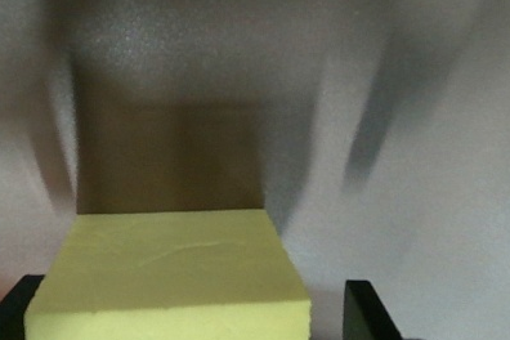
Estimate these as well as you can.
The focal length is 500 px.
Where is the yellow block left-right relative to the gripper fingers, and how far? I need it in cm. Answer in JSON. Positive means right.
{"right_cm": -0.4}
